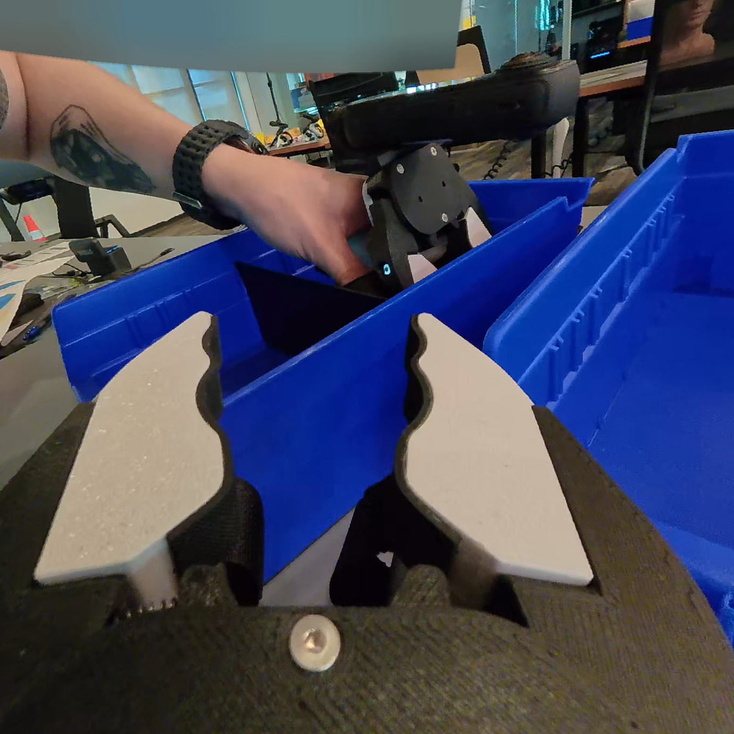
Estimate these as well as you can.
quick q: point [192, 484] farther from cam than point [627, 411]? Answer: no
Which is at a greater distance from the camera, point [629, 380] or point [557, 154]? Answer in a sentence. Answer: Depth comparison of point [629, 380] and point [557, 154]: the farther is point [557, 154].
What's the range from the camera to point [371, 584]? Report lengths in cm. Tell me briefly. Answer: The depth of point [371, 584] is 18.3 centimetres.
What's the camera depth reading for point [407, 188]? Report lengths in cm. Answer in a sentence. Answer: The distance from the camera to point [407, 188] comes out to 24.2 centimetres.
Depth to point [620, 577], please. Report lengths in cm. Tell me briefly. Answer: The distance from the camera to point [620, 577] is 6.7 centimetres.
